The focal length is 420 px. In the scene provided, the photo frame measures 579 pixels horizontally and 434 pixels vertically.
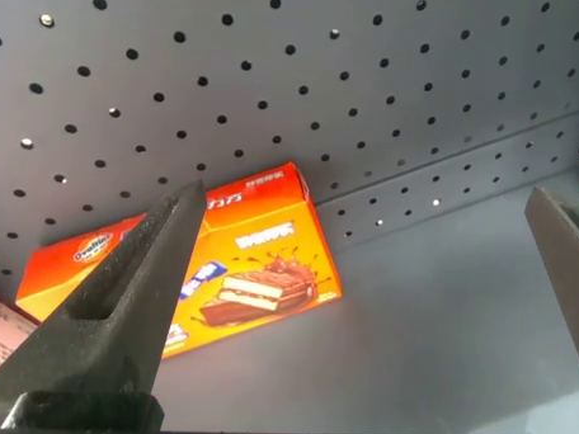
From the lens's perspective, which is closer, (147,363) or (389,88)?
(147,363)

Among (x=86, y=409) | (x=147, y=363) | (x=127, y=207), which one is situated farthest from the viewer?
(x=127, y=207)

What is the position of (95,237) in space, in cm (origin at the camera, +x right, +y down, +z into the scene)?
(-11.7, 1.3, 26.5)

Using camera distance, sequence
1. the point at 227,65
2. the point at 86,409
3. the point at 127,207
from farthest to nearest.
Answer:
the point at 127,207 > the point at 227,65 > the point at 86,409

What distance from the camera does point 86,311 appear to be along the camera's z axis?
82mm

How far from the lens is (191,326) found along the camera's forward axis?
29.7cm

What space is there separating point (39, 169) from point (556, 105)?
32.9cm

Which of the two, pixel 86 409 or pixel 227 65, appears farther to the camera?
pixel 227 65

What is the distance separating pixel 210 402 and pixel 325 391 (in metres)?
0.078

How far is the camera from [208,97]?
23.4cm

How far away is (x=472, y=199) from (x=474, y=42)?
0.425 feet

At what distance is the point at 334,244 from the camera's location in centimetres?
32.9

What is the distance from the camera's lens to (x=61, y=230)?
10.92 inches

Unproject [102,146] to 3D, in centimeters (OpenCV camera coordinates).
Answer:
(-10.4, -3.9, 24.4)

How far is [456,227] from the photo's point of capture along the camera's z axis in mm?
317

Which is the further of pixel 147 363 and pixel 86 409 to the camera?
pixel 147 363

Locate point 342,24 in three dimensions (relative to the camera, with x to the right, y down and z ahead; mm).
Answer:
(28, -101, 219)

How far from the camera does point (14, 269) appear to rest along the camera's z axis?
0.292m

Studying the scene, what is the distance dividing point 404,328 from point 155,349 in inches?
8.43

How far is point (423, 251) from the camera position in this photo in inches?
12.26

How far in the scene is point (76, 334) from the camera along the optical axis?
7.6cm

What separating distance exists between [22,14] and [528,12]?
0.845ft
